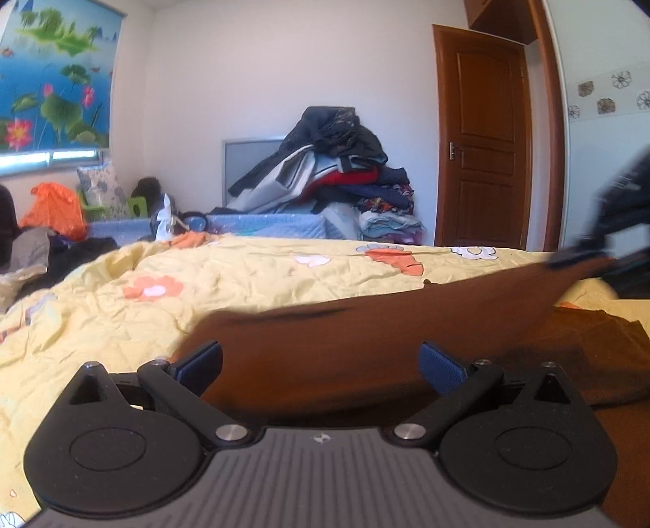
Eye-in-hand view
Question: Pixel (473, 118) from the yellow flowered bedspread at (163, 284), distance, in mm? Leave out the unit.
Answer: 2573

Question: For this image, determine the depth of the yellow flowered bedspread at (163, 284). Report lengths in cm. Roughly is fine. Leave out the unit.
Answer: 40

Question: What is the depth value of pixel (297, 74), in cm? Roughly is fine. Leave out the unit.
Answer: 211

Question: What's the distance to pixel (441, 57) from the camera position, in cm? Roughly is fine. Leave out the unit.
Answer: 194

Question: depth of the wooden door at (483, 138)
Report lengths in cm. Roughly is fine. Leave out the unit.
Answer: 212

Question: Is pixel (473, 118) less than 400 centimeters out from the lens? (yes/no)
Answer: yes

